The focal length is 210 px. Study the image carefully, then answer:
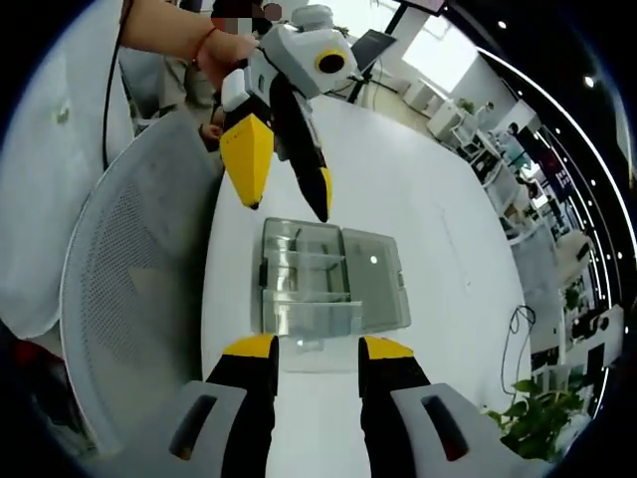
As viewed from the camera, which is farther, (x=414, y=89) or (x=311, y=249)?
(x=414, y=89)

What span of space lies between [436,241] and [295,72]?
48.3 centimetres

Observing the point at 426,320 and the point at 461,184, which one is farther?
the point at 461,184

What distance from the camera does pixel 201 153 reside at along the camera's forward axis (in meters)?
0.278

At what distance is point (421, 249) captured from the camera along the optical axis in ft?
1.432

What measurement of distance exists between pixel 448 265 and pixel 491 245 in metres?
0.382

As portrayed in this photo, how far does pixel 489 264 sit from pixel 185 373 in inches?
32.92

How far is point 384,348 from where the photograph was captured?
0.288 feet

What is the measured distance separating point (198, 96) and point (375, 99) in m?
3.421

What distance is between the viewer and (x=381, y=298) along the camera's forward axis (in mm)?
315

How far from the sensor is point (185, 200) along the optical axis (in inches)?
10.39

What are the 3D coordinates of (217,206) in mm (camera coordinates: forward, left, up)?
(314, 167, 60)

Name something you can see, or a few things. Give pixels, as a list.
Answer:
- grey mesh chair (129, 248)

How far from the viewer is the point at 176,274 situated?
238mm

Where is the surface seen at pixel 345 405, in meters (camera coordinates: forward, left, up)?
(0.239, -0.039, -0.238)

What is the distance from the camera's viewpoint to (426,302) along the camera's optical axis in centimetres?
37.4

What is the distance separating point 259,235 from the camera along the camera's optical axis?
0.320 m

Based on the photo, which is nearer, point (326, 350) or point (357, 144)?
point (326, 350)
